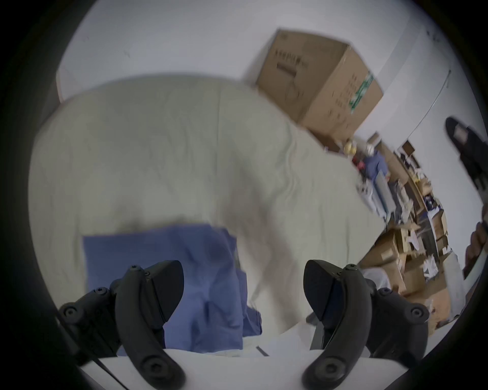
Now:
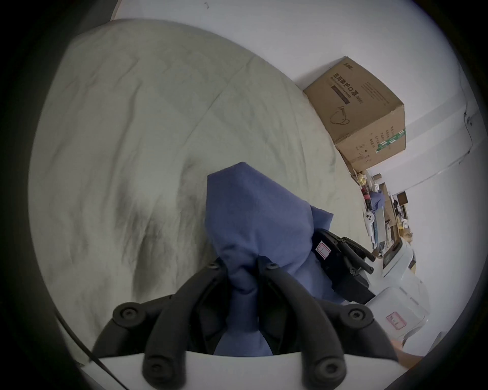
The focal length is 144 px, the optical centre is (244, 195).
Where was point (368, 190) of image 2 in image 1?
[362, 157]
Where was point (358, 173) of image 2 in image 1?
[346, 142]
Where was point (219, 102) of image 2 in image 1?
[118, 167]
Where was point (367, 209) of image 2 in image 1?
[364, 180]
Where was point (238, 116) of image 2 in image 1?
[132, 170]
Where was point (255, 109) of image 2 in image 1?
[154, 149]
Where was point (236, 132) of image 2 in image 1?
[127, 189]
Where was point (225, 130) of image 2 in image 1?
[119, 191]
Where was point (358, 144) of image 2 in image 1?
[325, 113]
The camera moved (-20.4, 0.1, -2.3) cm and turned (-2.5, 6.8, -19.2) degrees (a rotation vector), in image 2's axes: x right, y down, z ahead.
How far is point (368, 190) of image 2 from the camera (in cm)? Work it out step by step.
Match in image 1: (362, 157)
Lens distortion: too large to triangulate
Depth ≈ 85.6 cm
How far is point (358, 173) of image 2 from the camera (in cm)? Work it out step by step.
Match in image 1: (346, 142)
Lens distortion: too large to triangulate
Depth ≈ 92.2 cm
